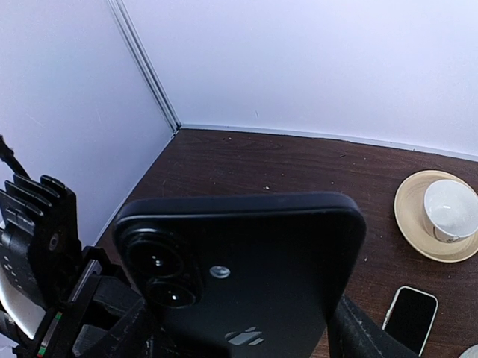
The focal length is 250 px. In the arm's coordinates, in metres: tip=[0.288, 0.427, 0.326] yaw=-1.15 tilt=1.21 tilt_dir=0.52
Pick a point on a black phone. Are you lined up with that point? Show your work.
Black phone: pixel (246, 277)
Where the gripper would land if lowered straight down: (246, 312)
Offset right in the picture ≈ 0.008 m
Offset up in the picture ≈ 0.004 m
Picture right, in the arm's axes = (cos(yaw), sin(yaw)) = (cos(-1.15), sin(-1.15)) = (0.408, -0.913)
Picture up, in the arm's axes = (-sin(yaw), cos(yaw)) = (0.913, 0.408)
Move = offset right × picture right + offset up × picture up = 0.008 × (0.408, -0.913) + 0.004 × (0.913, 0.408) = (0.007, -0.006) m
New position = tip + move = (0.288, 0.427) + (0.007, -0.006) = (0.295, 0.421) m
Distance to move = √(0.007² + (-0.006)²) = 0.009 m
Lined up (within 0.02 m)? 0.009 < 0.02, so yes
